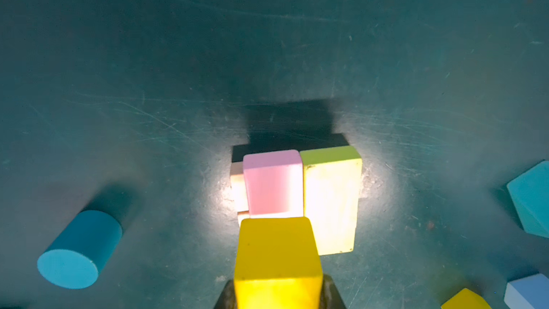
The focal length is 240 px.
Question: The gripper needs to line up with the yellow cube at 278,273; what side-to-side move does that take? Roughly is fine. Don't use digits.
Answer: right: two millimetres

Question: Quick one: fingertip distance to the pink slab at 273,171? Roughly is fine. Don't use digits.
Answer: fifty millimetres

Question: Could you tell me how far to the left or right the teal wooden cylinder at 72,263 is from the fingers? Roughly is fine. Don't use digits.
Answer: left: one hundred ten millimetres

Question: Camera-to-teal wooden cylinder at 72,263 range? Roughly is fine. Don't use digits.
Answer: one hundred thirty-three millimetres

